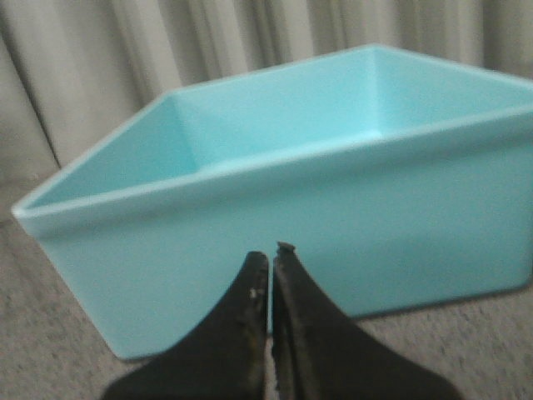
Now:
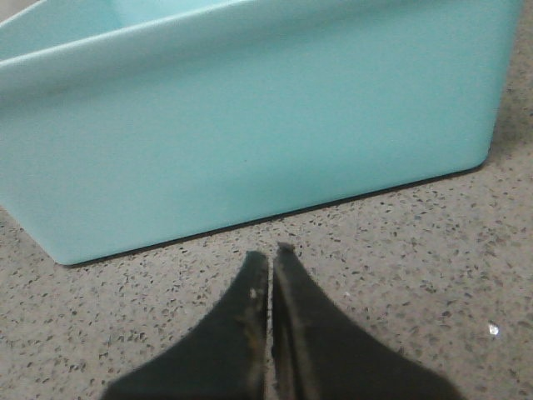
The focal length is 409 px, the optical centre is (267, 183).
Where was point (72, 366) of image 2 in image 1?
out of view
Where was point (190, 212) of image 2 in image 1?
hidden
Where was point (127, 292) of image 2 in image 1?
hidden
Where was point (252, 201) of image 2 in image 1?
hidden
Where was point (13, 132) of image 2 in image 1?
[107, 244]
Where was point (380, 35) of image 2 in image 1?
[427, 177]
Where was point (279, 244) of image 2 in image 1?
hidden
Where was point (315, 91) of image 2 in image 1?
[368, 219]
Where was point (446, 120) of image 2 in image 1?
[489, 248]
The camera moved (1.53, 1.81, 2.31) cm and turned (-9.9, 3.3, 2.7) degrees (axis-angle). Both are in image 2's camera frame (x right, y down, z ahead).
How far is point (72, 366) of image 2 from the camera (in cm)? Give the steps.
Match in image 1: out of view, so can't triangulate
Estimated depth ≈ 16.1 cm
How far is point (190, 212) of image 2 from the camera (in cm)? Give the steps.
Match in image 1: hidden, so can't triangulate
Estimated depth ≈ 19.0 cm
